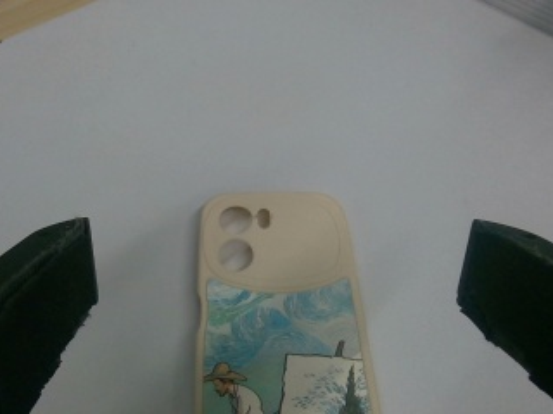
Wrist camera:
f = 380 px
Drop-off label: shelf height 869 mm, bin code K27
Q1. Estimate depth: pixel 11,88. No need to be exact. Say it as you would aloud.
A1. Twenty-six centimetres

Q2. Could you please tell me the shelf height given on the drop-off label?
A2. The shelf height on the label is 869 mm.

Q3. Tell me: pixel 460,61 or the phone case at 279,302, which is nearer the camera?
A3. The phone case at 279,302

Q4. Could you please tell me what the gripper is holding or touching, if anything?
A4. The gripper doesn't appear to be holding or touching anything.

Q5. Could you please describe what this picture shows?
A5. It shows a beige phone case on a plain pale surface, decorated with a swirling blue-green sky, a figure in a straw hat and a canvas, with dark gripper fingers at the left and right edges.

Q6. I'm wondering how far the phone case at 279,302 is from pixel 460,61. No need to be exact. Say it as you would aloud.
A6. Twenty-five centimetres

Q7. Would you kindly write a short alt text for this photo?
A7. A beige phone case with a painterly illustration lies on a pale surface, with two dark gripper fingers at the sides.

